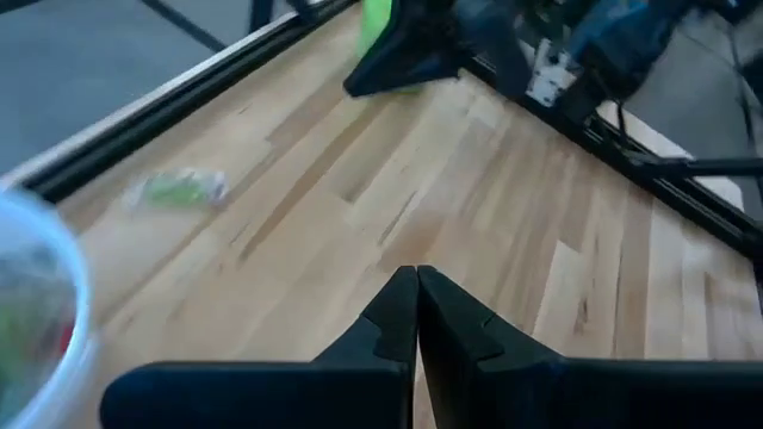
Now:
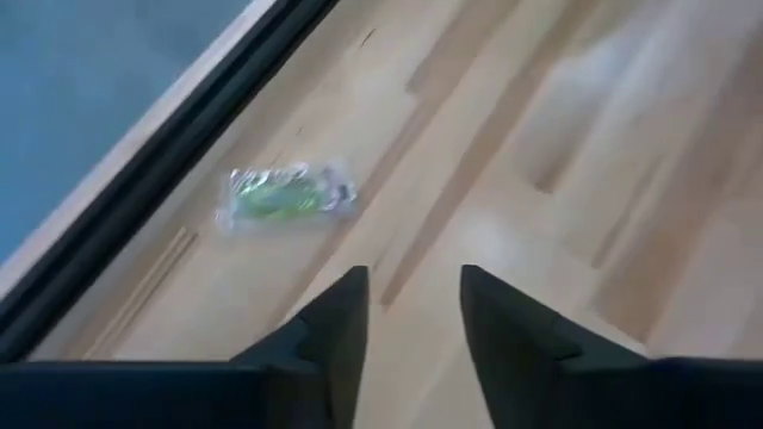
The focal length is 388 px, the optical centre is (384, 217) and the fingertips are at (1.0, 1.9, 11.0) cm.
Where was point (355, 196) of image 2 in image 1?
[226, 194]
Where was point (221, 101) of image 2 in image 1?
[143, 127]
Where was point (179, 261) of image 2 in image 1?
[96, 220]
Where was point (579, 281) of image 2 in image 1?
[369, 253]
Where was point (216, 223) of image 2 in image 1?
[123, 200]
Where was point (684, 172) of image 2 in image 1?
[428, 201]
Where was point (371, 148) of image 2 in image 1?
[240, 169]
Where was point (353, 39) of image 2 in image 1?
[234, 109]
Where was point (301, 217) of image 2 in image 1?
[187, 202]
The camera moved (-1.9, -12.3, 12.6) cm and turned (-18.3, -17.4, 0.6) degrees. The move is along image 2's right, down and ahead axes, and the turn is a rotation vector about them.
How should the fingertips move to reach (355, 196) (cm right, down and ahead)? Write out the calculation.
Match in image 1: (226, 194)
Lens distortion: small
With the camera's turn undone = (226, 194) rotated by (18.3, 17.4, -0.6) degrees = (346, 70)
Parallax in y = 70 − 196 = -126 px
Pixels from centre = 70 − 217 = -147 px
Depth = (focal length × move down − pixels from centre × move ahead) / parallax = (388 × (-12.3) − (-147) × 12.6) / (-126) = (-4772.4 − (-1852.2)) / (-126) = -2920.2 / (-126) = 23.2 cm
Right of the camera = (x − centre x) × depth / focal length = (355 − 384) × 23.2 / 388 = -1.7 cm
Down from the camera = (y − centre y) × depth / focal length = (196 − 217) × 23.2 / 388 = -1.3 cm
From the fingertips = (right, down, depth) − fingertips = (-1.7, -1.3, 23.2) − (1.0, 1.9, 11.0) = (-2.7, -3.2, 12.2) cm
Would closing now pinch that exact spot? no
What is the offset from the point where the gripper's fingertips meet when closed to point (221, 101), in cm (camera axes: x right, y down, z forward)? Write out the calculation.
Match in image 1: (143, 127)
Lens distortion: small
With the camera's turn undone = (143, 127) rotated by (18.3, 17.4, -0.6) degrees = (264, 5)
Parallax in y = 5 − 101 = -96 px
Pixels from centre = 5 − 217 = -212 px
Depth = (focal length × move down − pixels from centre × move ahead) / parallax = (388 × (-12.3) − (-212) × 12.6) / (-96) = (-4772.4 − (-2671.2)) / (-96) = -2101.2 / (-96) = 21.9 cm
Right of the camera = (x − centre x) × depth / focal length = (221 − 384) × 21.9 / 388 = -9.2 cm
Down from the camera = (y − centre y) × depth / focal length = (101 − 217) × 21.9 / 388 = -6.5 cm
From the fingertips = (right, down, depth) − fingertips = (-9.2, -6.5, 21.9) − (1.0, 1.9, 11.0) = (-10.2, -8.4, 10.9) cm
Would closing now pinch that exact spot? no
